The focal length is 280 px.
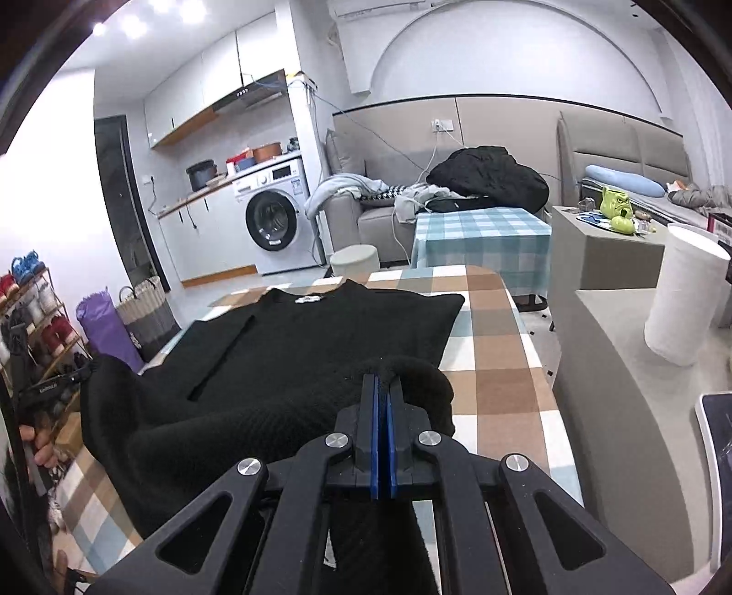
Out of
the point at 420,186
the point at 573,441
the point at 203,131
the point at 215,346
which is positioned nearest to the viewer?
the point at 573,441

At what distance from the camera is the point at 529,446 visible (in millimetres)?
216

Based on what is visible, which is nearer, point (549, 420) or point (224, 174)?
point (549, 420)

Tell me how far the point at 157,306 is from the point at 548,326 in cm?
212.9

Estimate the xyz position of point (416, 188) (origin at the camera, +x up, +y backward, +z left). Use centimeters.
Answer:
(81.7, -167.6, -24.9)

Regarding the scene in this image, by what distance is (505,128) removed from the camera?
81.22 inches

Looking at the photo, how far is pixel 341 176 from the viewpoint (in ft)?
5.96

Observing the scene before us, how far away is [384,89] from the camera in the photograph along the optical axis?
2036 millimetres

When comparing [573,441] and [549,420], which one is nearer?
[549,420]

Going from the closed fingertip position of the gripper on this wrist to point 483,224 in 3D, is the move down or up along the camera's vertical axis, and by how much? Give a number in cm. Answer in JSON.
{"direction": "up", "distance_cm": 47.5}

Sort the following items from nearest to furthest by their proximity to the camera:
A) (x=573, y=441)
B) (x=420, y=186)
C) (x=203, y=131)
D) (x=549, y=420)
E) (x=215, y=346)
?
(x=549, y=420), (x=573, y=441), (x=215, y=346), (x=420, y=186), (x=203, y=131)

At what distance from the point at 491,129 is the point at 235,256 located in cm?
275.1

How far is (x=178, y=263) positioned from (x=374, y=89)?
2.79 meters

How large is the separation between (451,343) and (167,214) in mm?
3269

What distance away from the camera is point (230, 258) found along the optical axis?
2423mm

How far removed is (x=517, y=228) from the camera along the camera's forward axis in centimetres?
111.3

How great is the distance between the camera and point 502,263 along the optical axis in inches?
43.47

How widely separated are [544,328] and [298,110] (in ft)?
7.31

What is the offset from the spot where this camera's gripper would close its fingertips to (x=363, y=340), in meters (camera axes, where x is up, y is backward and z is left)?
(0.001, -0.261, 0.020)

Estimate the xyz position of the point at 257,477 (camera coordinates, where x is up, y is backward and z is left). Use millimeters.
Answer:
(-44, -61, 32)

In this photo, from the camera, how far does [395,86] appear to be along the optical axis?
2.00m

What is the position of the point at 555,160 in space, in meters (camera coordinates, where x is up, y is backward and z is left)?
(1.561, -2.097, -1.800)

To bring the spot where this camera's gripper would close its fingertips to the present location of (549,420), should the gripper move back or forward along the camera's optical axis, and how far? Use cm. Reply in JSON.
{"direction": "forward", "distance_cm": 10.3}

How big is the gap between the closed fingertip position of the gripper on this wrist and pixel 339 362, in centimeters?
23.4

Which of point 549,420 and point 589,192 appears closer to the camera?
point 549,420

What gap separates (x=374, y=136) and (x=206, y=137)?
1.96 metres

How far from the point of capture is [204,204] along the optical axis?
216.9cm
